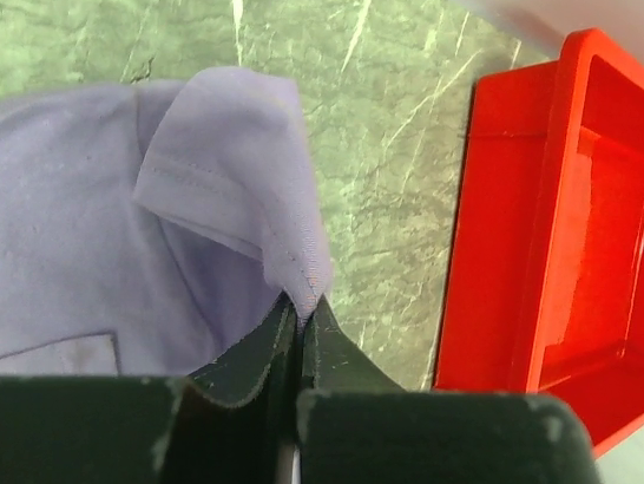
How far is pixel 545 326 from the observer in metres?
0.265

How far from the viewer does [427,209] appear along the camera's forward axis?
1.001ft

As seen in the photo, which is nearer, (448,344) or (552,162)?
(552,162)

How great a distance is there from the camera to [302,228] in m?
0.146

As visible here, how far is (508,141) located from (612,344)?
1.348 feet

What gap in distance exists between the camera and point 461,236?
0.319 meters

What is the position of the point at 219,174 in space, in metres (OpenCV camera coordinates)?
(-0.038, -0.025, 0.170)

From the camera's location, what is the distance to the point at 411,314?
0.310 meters

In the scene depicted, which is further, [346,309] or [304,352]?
[346,309]

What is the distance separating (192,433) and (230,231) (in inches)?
5.46

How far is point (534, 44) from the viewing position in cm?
35.4

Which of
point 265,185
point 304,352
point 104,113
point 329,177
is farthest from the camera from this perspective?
point 329,177

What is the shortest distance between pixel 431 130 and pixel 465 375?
16.5 centimetres

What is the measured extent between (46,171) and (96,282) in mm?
46

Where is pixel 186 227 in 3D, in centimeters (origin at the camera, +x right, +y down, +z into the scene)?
(-5.4, -0.6, 18.4)

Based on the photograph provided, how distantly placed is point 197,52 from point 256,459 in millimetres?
181

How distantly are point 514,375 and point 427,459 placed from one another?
0.892ft

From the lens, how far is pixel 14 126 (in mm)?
158

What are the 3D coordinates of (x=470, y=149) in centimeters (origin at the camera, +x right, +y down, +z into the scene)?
(10.1, -6.3, 31.3)

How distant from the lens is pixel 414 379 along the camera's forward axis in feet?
1.061

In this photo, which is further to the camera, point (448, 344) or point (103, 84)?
point (448, 344)

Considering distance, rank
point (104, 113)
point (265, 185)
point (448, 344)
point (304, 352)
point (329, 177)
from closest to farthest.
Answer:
point (304, 352) < point (265, 185) < point (104, 113) < point (329, 177) < point (448, 344)

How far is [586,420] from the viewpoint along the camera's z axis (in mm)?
398
